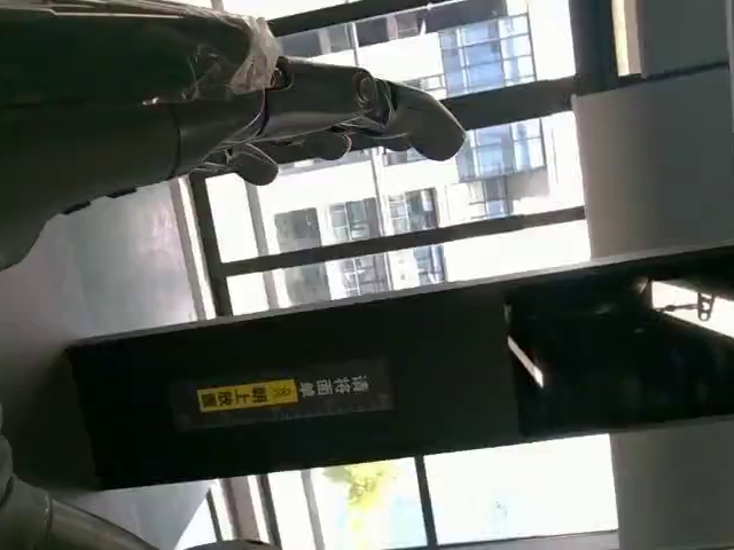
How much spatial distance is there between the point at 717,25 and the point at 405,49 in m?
1.263

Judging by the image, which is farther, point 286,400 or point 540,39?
point 540,39

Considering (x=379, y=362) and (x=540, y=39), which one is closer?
(x=379, y=362)

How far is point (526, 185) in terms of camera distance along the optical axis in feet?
7.861

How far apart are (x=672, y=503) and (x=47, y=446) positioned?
2.679 meters

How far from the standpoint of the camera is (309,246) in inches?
98.61

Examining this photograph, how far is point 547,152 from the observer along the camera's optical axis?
7.793ft

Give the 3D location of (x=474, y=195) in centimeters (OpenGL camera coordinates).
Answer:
(51.2, 38.6, -242.1)

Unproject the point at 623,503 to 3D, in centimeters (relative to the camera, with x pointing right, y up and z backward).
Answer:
(117.8, -105.9, -232.9)

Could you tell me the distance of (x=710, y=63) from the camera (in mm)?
2084

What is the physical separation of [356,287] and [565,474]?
1.442 m

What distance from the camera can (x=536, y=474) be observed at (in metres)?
2.580

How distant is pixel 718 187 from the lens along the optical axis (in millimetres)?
2115

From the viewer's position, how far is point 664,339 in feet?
1.349

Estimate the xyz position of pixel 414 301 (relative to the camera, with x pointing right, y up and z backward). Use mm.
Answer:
(39, -23, -419)

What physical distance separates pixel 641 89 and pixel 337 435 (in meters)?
2.239

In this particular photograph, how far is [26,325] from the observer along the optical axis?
396 mm

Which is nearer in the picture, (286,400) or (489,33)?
(286,400)

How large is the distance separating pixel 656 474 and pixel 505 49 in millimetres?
2065

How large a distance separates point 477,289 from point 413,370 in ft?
0.288

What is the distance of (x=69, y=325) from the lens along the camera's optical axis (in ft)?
1.481
